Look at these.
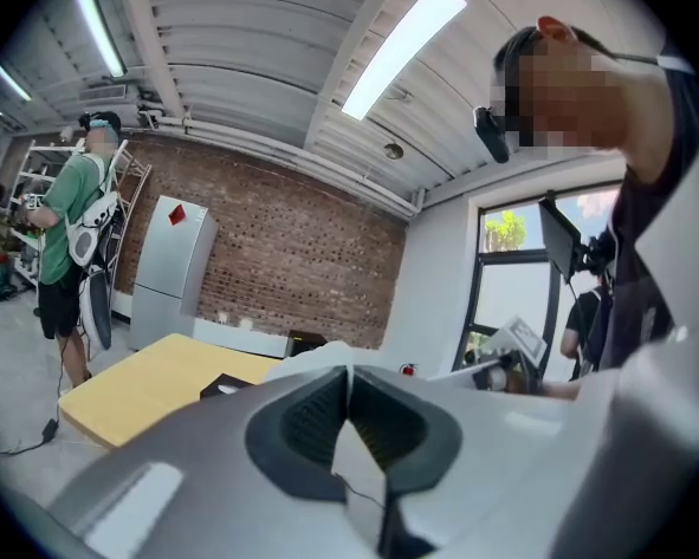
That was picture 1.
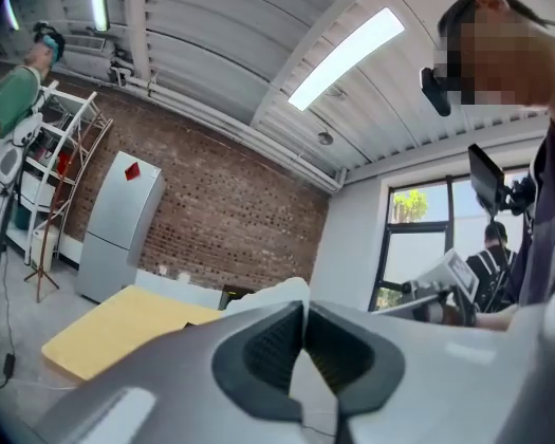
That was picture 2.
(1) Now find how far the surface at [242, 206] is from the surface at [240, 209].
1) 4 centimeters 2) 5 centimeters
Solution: 2
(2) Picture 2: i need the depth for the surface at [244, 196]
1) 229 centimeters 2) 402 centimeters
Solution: 1
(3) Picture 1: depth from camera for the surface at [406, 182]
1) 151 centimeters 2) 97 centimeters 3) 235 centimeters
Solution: 3
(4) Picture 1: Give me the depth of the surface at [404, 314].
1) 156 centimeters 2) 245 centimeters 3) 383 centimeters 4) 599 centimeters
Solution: 2
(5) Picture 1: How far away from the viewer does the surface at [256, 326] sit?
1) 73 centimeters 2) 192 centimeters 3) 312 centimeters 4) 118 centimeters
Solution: 2
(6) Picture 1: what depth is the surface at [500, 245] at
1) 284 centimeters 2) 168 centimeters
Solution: 2
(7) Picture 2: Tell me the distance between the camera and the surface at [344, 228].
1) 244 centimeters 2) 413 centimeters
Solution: 1
